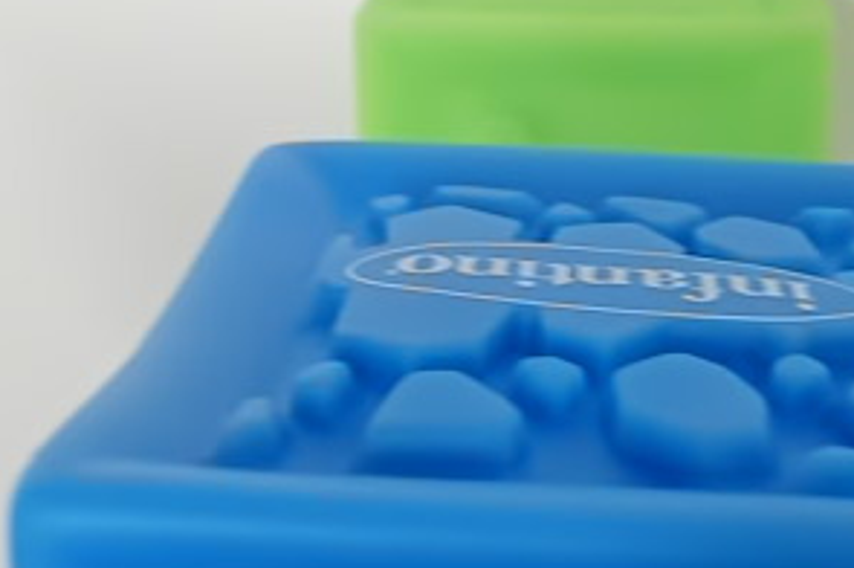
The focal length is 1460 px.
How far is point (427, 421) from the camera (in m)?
0.075
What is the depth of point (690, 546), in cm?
6.9
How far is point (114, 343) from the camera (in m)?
0.225
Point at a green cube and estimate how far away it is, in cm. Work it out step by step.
Position in the image: (502, 42)
Edge pixels: (357, 28), (828, 50)
Apparent size = √((828 - 357)² + (50 - 28)²) = 472 px
True size ≈ 5.2 cm
Depth = focal length × true size / apparent size = 1460 × 5.2 / 472 = 16.1 cm
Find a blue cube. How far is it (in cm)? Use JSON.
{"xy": [461, 557], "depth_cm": 6.9}
